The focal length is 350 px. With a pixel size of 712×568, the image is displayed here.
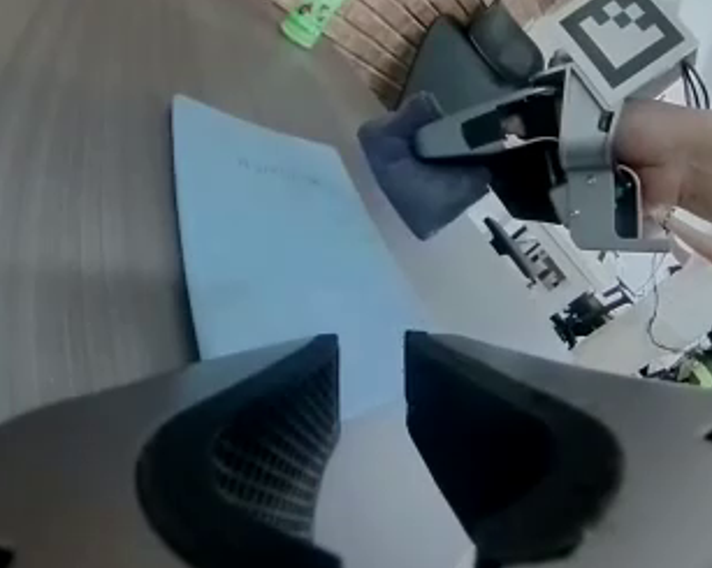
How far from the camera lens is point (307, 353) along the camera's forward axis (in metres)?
0.102

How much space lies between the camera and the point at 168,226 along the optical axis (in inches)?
6.33

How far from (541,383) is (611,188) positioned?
16.2cm

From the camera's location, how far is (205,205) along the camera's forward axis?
0.176 metres

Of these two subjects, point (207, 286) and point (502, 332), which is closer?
point (207, 286)

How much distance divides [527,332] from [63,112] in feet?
1.486

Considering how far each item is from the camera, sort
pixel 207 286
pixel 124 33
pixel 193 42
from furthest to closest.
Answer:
1. pixel 193 42
2. pixel 124 33
3. pixel 207 286

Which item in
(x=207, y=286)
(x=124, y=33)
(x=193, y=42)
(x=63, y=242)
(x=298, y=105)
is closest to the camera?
(x=63, y=242)

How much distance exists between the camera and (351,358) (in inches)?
7.45

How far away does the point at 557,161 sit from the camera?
0.637 feet

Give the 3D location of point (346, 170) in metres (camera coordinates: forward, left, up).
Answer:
(0.329, 0.009, 0.109)

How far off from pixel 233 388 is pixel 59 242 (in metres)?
0.107

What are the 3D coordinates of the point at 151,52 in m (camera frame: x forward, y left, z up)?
(0.212, 0.167, 0.172)

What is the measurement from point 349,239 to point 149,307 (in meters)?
0.141

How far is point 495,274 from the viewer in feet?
1.414

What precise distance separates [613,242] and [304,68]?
1.440 feet

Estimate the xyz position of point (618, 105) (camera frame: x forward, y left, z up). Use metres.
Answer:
(0.136, -0.135, 0.081)

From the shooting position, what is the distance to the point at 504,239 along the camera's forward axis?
1019 millimetres

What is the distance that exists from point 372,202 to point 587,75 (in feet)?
0.710

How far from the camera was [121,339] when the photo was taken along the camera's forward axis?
0.123 metres

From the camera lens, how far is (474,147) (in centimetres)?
20.4

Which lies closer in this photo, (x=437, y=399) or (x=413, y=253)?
(x=437, y=399)

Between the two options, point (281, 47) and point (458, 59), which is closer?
point (281, 47)
